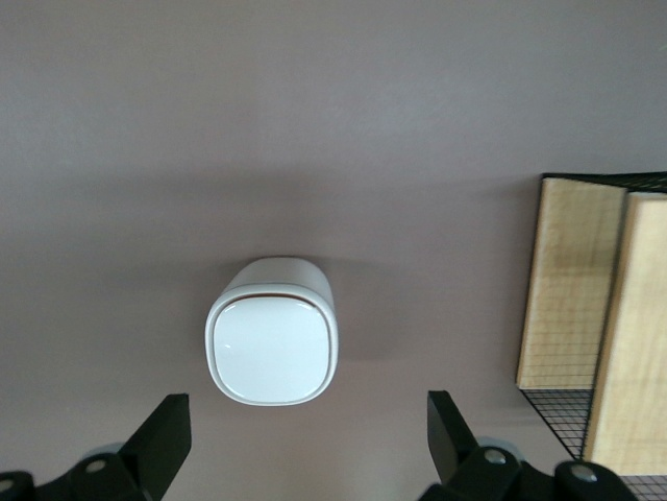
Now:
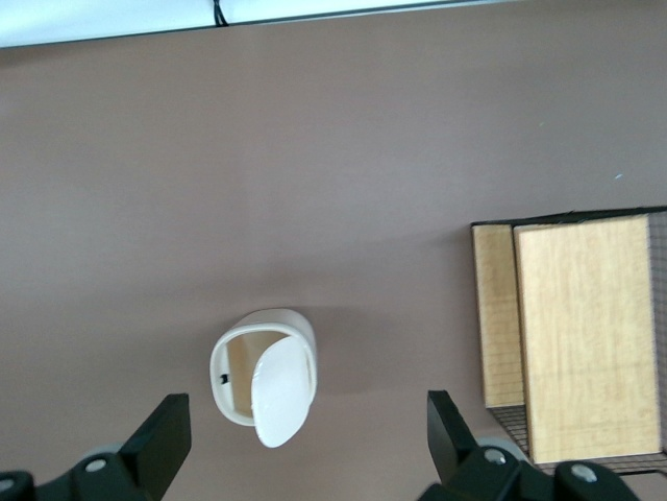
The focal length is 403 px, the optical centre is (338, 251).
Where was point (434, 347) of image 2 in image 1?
[470, 317]
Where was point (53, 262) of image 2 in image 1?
[0, 172]
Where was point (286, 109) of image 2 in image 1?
out of view
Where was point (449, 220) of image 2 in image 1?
[516, 167]
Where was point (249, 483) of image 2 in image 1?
[242, 444]
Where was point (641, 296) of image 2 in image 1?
out of view
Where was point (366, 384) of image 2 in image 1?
[386, 352]
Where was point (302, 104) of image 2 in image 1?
out of view
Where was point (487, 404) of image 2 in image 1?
[520, 385]
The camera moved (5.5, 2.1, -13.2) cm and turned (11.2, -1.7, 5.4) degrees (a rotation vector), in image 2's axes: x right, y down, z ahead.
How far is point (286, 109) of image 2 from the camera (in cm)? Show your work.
Same point in image 1: out of view, so can't triangulate
Depth by eye ≈ 62.3 cm
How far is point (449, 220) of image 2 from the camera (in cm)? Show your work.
Same point in image 1: (516, 167)
Lens distortion: small
Corrected for the turn = (516, 167) rotated by (-11.2, 1.7, -5.4) degrees = (521, 230)
Disparity in x = 521 - 449 = 72 px
Pixels from centre = 521 - 338 = 183 px
Depth = (focal length · move right - pixels from centre · move ahead) / disparity = (403 · 5.5 - 183 · (-13.2)) / 72 = (2216.5 - (-2415.6)) / 72 = 4632.1 / 72 = 64.3 cm
